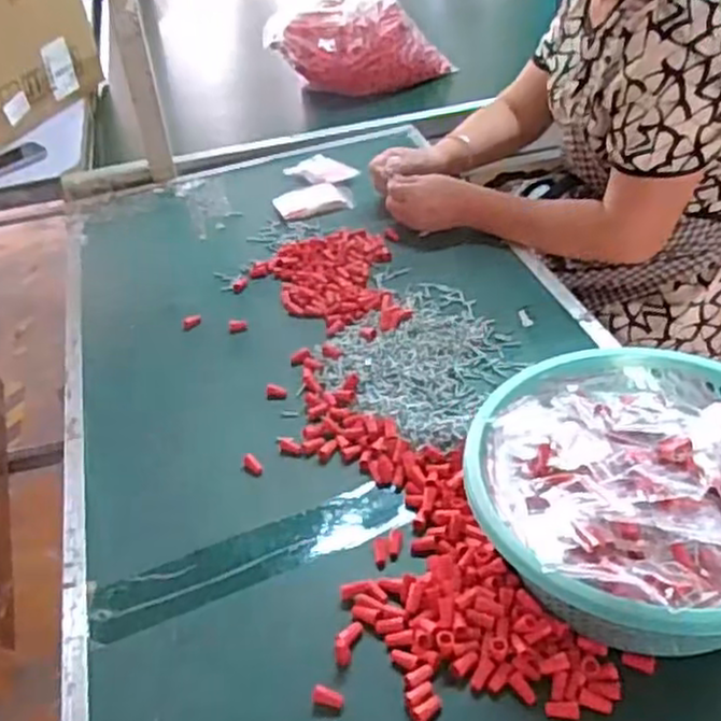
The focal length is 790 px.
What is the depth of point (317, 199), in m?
1.188
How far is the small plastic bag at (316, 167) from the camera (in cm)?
124.8
